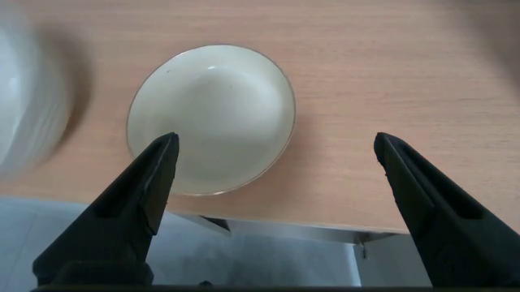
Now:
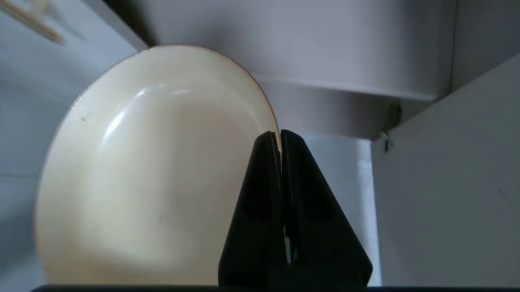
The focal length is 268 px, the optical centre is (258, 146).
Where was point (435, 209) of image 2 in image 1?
out of view
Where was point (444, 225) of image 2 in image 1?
out of view
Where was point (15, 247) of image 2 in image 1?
out of view
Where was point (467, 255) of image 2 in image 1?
out of view
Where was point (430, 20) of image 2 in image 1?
hidden
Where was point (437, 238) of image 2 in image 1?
out of view
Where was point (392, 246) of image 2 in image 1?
out of view
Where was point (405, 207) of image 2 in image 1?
out of view
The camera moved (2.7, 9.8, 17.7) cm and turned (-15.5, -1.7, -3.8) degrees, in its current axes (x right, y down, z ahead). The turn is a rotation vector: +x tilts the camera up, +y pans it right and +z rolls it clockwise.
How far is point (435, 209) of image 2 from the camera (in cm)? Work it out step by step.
Match in image 1: out of view, so can't triangulate
Depth by eye ≈ 36.3 cm
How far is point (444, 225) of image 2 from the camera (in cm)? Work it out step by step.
Match in image 1: out of view, so can't triangulate
Depth by eye ≈ 34.5 cm
